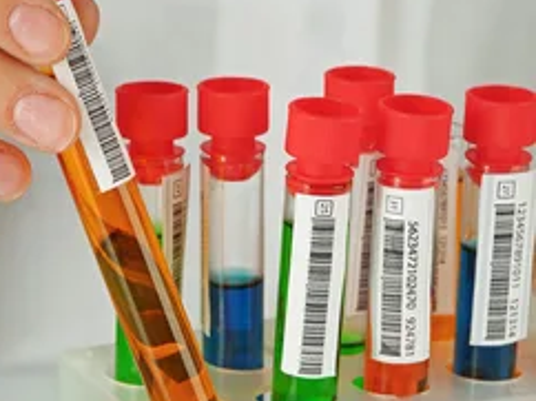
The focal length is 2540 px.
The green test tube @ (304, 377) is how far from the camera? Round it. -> 0.46 metres, roughly.
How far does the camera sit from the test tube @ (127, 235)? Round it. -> Looks like 0.46 metres.
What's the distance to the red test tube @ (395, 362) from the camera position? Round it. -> About 0.47 metres.
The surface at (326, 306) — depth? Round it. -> Its depth is about 0.46 metres.
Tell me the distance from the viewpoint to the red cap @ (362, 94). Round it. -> 0.48 metres from the camera.
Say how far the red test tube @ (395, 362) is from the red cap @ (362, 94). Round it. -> They're about 0.05 metres apart.
